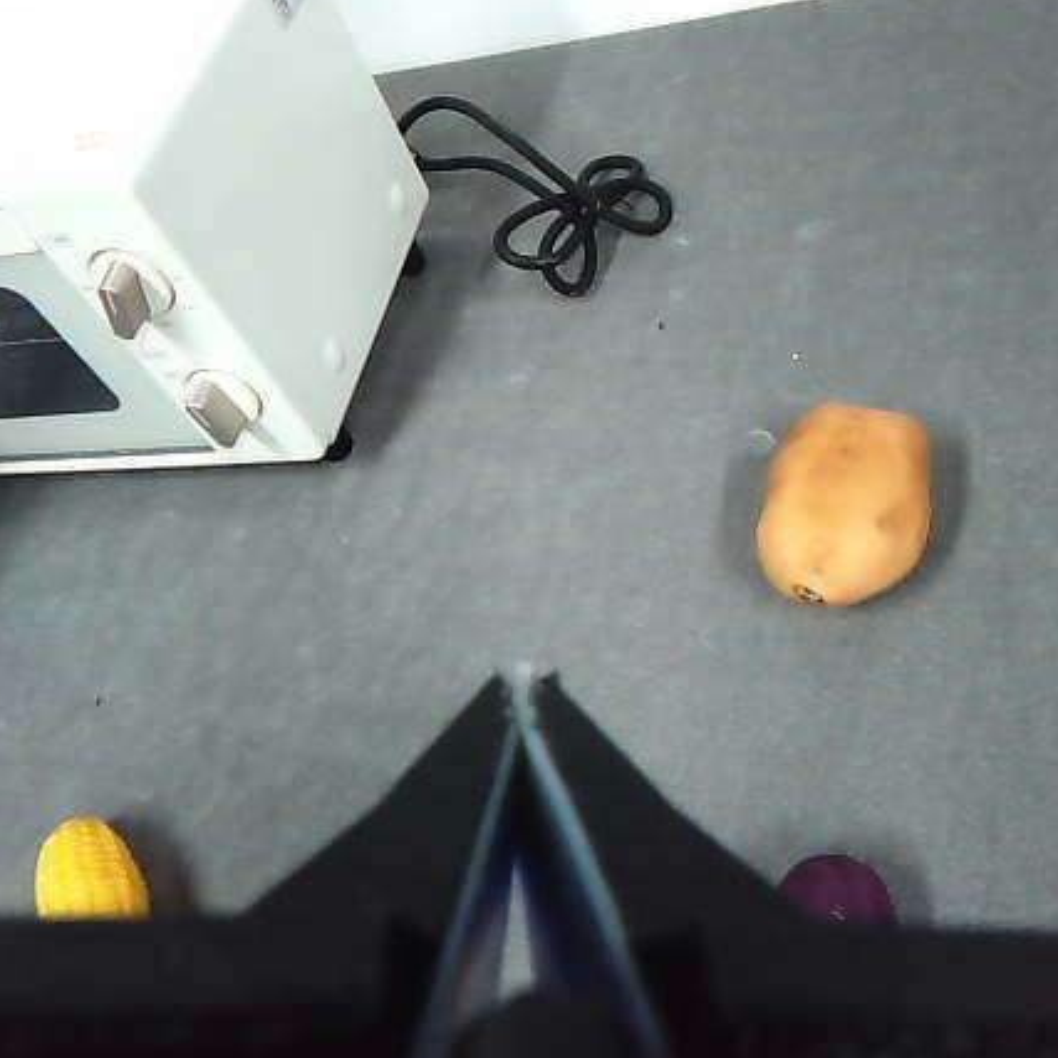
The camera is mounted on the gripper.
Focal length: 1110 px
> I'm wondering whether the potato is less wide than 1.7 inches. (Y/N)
N
